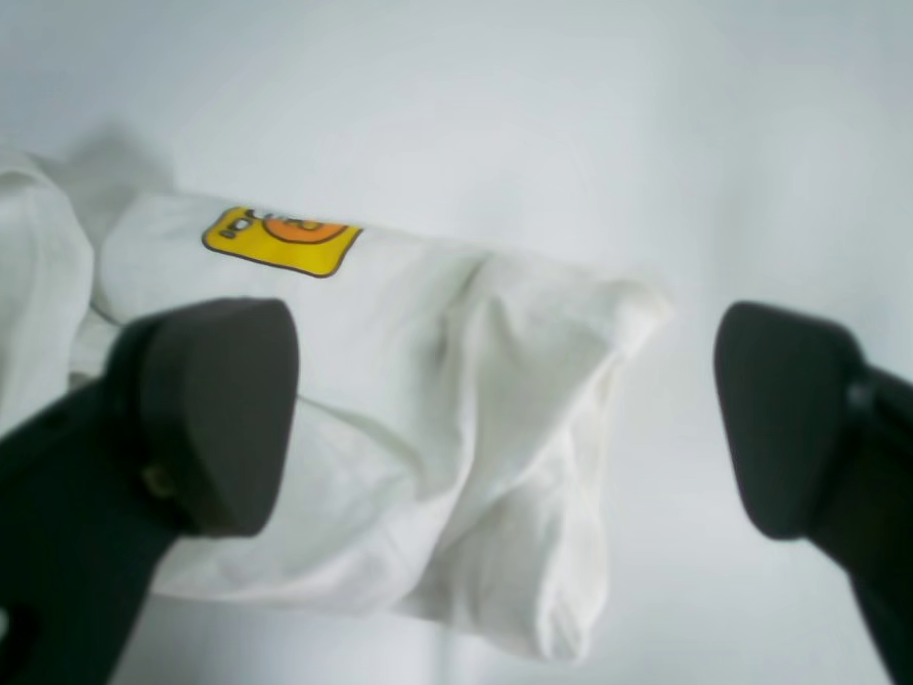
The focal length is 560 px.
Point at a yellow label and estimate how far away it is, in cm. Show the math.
Pixel: (283, 241)
Edge pixels: (206, 230), (346, 253)
Span in pixels = sqrt((346 - 206)**2 + (253 - 230)**2) = 142 px
Actual span ~ 7.9 cm
Depth = focal length * actual span / span in pixels = 560 * 7.9 / 142 = 31.2 cm
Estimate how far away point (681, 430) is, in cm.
27.4
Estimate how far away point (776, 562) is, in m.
0.259
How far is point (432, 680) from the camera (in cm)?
25.7
